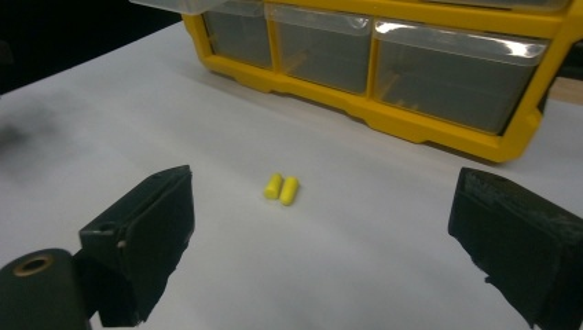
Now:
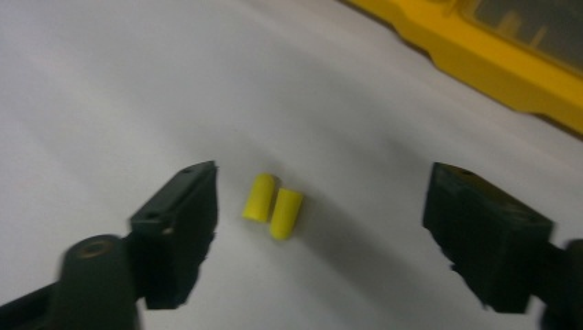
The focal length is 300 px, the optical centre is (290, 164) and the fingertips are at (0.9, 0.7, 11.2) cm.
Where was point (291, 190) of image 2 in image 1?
[292, 175]
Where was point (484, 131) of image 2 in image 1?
[401, 153]
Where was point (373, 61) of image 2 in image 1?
[335, 127]
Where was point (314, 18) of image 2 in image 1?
[301, 112]
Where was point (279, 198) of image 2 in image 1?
[286, 181]
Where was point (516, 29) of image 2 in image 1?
[403, 103]
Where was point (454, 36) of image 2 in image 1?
[374, 108]
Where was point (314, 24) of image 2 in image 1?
[301, 114]
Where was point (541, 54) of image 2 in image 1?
[419, 113]
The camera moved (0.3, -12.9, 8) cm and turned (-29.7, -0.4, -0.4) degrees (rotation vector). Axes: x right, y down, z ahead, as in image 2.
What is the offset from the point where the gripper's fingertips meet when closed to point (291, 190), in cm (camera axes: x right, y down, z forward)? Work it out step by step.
In image 1: (292, 175)
Lens distortion: small
With the camera's turn undone = (292, 175) rotated by (29.7, 0.4, 0.4) degrees = (295, 7)
Shift in y = 7 - 190 = -183 px
Pixels from centre = 7 - 164 = -157 px
Depth = (focal length * move down - pixels from centre * move ahead) / shift = (300 * (-12.9) - (-157) * 8) / (-183) = (-3870 - (-1256)) / (-183) = -2614 / (-183) = 14.3 cm
Right of the camera = (x - centre x) * depth / focal length = (291 - 290) * 14.3 / 300 = 0.0 cm
Down from the camera = (y - centre y) * depth / focal length = (190 - 164) * 14.3 / 300 = 1.2 cm
Offset = (right, down, depth) - fingertips = (0.0, 1.2, 14.3) - (0.9, 0.7, 11.2) = (-0.9, 0.5, 3.1) cm
Between the fingers? no
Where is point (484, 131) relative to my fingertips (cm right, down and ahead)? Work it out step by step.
In image 1: (401, 153)
Lens distortion: small
With the camera's turn undone = (401, 153) rotated by (29.7, 0.4, 0.4) degrees = (424, -21)
Shift in y = -21 - 131 = -152 px
Pixels from centre = -21 - 164 = -185 px
Depth = (focal length * move down - pixels from centre * move ahead) / shift = (300 * (-12.9) - (-185) * 8) / (-152) = (-3870 - (-1480)) / (-152) = -2390 / (-152) = 15.7 cm
Right of the camera = (x - centre x) * depth / focal length = (484 - 290) * 15.7 / 300 = 10.2 cm
Down from the camera = (y - centre y) * depth / focal length = (131 - 164) * 15.7 / 300 = -1.7 cm
Offset = (right, down, depth) - fingertips = (10.2, -1.7, 15.7) - (0.9, 0.7, 11.2) = (9.3, -2.4, 4.5) cm
Between the fingers? no
